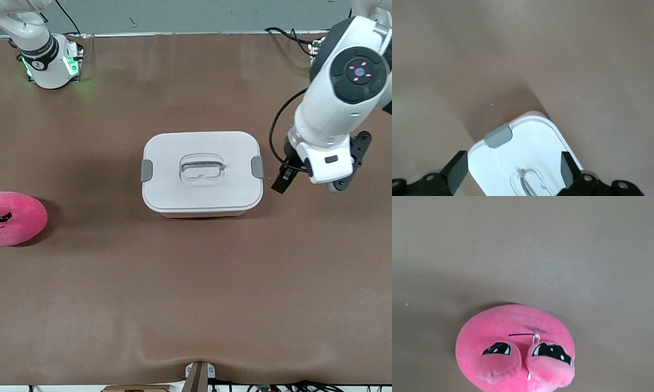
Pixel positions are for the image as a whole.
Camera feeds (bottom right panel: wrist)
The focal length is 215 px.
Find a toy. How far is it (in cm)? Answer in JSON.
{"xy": [515, 352], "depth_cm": 23.7}
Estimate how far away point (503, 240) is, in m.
0.372
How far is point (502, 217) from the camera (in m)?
0.365
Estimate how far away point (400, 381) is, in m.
0.426
